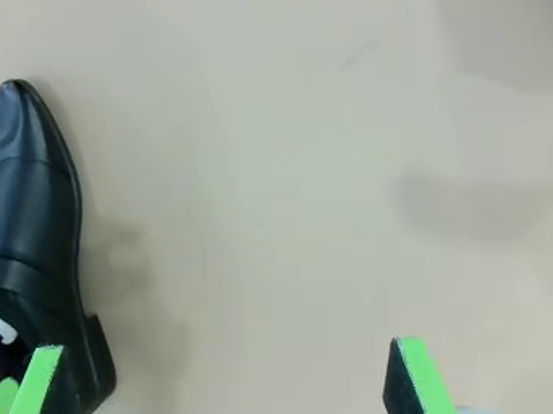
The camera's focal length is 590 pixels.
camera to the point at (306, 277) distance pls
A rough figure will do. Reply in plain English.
0.39 meters, roughly.
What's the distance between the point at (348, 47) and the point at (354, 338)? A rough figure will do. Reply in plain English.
~0.19 meters
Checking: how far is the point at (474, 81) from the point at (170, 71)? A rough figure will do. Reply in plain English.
0.21 meters
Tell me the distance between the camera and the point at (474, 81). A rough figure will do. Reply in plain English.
The camera is 0.34 meters from the point at (474, 81).
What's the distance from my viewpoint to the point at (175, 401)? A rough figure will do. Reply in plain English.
Depth: 0.44 meters.
